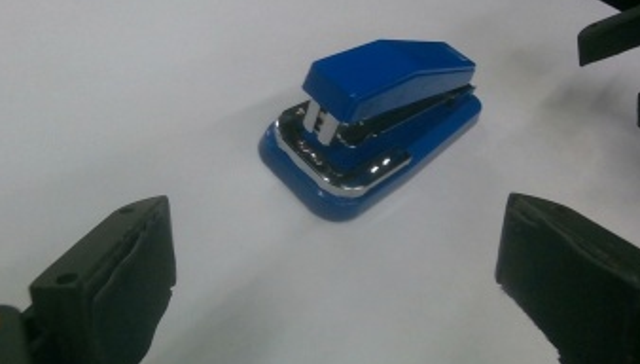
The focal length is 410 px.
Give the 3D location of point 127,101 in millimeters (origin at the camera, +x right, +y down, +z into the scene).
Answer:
(-91, -38, 189)

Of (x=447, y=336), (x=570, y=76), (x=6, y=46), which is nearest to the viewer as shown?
(x=447, y=336)

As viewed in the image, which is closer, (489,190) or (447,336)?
(447,336)

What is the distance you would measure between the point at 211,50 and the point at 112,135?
0.269 feet

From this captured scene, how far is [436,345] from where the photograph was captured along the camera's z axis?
0.501 ft

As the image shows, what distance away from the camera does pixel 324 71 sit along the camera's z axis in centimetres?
15.2

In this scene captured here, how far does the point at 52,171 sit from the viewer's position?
156 millimetres

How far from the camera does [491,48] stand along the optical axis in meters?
0.318

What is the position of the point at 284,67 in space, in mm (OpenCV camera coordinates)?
(-20, -66, 237)

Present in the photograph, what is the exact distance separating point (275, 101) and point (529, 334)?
156mm

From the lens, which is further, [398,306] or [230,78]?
[230,78]

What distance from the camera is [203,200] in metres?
0.166

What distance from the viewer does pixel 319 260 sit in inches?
6.40

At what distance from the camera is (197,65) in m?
0.218

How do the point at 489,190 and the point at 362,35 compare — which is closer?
the point at 489,190

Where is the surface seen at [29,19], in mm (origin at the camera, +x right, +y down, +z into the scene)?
(-152, -85, 206)

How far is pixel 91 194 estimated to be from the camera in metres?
0.154

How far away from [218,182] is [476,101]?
15.8 centimetres

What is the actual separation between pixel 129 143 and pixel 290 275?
91 millimetres

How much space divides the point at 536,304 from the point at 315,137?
0.376 ft

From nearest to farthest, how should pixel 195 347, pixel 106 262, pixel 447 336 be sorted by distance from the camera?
pixel 106 262 → pixel 195 347 → pixel 447 336

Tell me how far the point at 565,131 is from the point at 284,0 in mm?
202

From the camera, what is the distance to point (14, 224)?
0.456 feet
